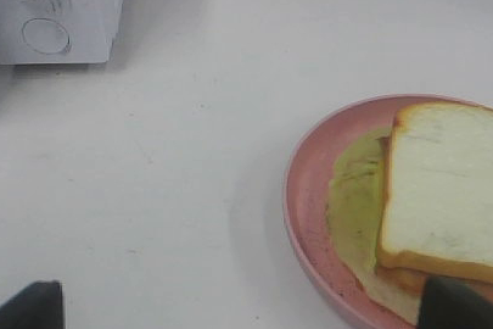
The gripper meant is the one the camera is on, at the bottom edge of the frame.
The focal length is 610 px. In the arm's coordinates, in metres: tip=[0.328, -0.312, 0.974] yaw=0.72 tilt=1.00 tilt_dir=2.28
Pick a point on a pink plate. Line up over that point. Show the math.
Pink plate: at (308, 213)
Going straight down, the gripper lands: below the picture
Error right in the picture ~ 0.058 m
Error up in the picture ~ 0.180 m
Picture right, in the arm's axes = (cos(yaw), sin(yaw)) = (cos(0.72), sin(0.72)) = (0.752, 0.659)
Picture up, in the arm's axes = (-sin(yaw), cos(yaw)) = (-0.659, 0.752)
Move = error right * picture right + error up * picture up = 0.058 * (0.752, 0.659) + 0.180 * (-0.659, 0.752) = (-0.075, 0.174) m
Goal = tip + move = (0.328, -0.312) + (-0.075, 0.174) = (0.253, -0.138) m
Distance to move = sqrt((-0.075)**2 + 0.174**2) = 0.189 m
Lined up before the move (within 0.02 m)? 0.189 >= 0.02, so no
